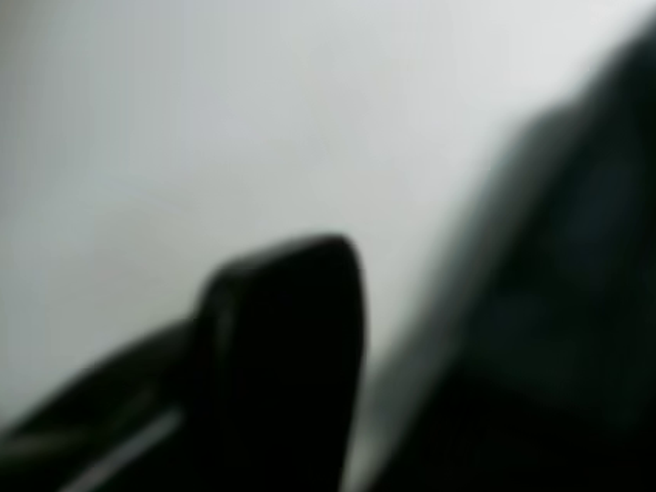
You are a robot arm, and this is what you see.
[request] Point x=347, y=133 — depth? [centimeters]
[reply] The depth is 17.8 centimeters.
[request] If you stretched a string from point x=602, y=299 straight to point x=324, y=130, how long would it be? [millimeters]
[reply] Best guess: 66 millimeters.
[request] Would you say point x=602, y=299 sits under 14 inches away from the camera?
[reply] yep
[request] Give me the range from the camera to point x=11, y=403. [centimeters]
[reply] About 16.8 centimeters.
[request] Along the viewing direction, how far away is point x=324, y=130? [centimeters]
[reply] Around 17.8 centimeters.
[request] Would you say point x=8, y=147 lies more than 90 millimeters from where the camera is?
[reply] yep
